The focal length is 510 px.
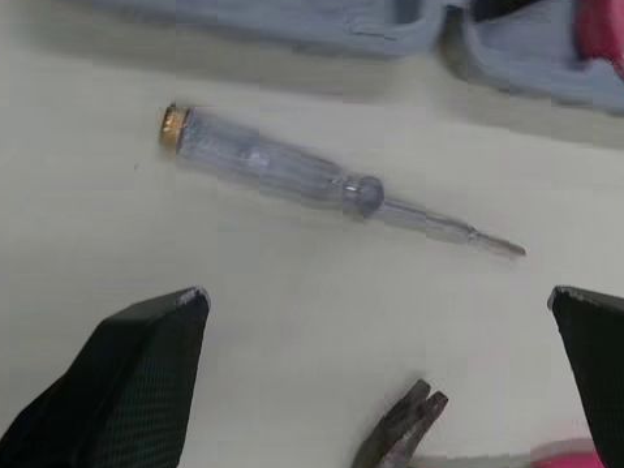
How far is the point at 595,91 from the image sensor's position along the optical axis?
0.168 metres

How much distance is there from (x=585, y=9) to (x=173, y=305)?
0.567ft

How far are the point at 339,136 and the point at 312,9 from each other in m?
0.038

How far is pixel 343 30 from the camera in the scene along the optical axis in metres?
0.142

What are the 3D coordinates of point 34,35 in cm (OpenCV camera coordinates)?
(-7.1, -5.1, 13.7)

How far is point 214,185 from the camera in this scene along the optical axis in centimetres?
15.3

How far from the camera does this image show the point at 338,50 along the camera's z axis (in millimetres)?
147

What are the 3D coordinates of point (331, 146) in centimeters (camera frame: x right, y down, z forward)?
(0.6, -2.7, 16.1)

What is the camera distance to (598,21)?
0.556 ft

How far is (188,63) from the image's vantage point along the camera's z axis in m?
0.149

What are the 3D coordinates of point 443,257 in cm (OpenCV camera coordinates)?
(4.6, 0.8, 17.4)

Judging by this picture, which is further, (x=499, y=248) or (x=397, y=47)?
(x=499, y=248)

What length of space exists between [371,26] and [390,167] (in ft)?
0.143

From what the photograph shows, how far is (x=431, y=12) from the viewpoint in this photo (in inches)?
5.83

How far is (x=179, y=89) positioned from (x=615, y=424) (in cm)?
13.3

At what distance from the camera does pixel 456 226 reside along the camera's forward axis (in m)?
0.174

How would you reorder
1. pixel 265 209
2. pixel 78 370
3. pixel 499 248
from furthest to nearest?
pixel 499 248, pixel 265 209, pixel 78 370

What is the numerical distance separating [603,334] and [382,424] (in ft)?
0.345

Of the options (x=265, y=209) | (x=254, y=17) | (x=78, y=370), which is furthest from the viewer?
(x=265, y=209)

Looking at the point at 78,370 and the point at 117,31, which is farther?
the point at 117,31

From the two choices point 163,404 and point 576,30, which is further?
point 576,30

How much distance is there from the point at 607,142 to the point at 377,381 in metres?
0.127

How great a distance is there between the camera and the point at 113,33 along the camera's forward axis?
14.2 cm
